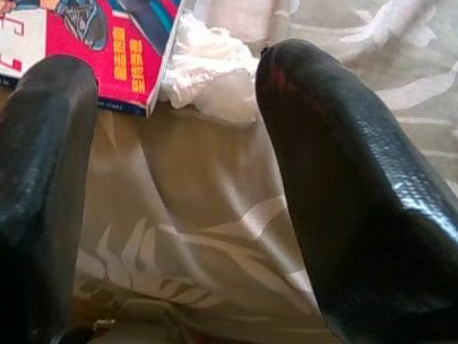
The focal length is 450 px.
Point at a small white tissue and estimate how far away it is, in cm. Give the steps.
Location: (212, 67)
Endpoints: (206, 114), (228, 32)
Size in the image = √((228 − 206)² + (114 − 32)²) = 85 px
Actual size ≈ 4.2 cm
Depth = focal length × actual size / size in the image = 450 × 4.2 / 85 = 22.2 cm
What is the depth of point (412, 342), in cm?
6.6
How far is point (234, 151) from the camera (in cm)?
21.3
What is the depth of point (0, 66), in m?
0.213
